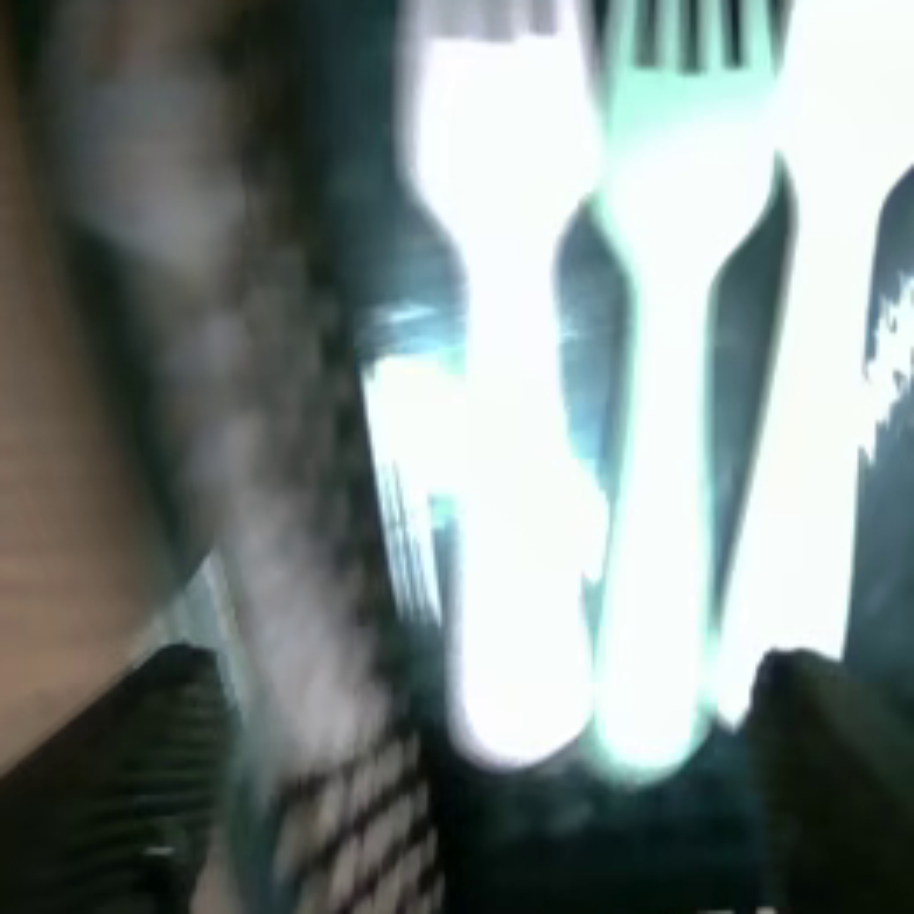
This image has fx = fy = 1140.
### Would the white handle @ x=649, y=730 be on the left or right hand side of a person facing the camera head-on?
left

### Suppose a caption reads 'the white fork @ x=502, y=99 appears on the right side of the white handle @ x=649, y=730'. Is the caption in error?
yes

